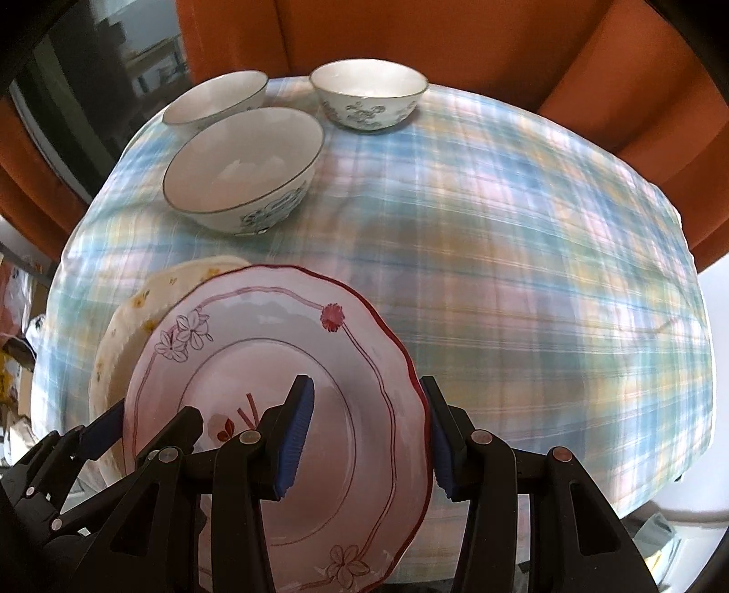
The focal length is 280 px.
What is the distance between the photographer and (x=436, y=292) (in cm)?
21.4

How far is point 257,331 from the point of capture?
0.473ft

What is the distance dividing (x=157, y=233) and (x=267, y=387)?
0.207 m

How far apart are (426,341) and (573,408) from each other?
0.154 m

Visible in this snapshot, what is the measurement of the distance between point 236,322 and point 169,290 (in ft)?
0.222

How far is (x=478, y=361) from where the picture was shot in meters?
0.197

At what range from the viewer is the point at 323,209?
234 millimetres

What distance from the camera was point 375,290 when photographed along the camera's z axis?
0.692ft

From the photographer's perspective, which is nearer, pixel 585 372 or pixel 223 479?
pixel 223 479

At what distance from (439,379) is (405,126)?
29.2 centimetres

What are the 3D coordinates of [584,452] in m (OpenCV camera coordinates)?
(0.202, 0.127, 0.172)

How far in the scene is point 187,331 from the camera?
0.143 meters

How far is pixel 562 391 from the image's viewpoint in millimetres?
191

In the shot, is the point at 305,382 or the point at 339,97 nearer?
the point at 305,382

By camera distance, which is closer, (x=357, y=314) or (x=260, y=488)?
(x=260, y=488)

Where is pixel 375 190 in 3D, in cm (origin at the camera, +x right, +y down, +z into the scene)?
(1.2, -11.4, 24.5)

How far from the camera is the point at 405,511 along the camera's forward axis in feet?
0.288
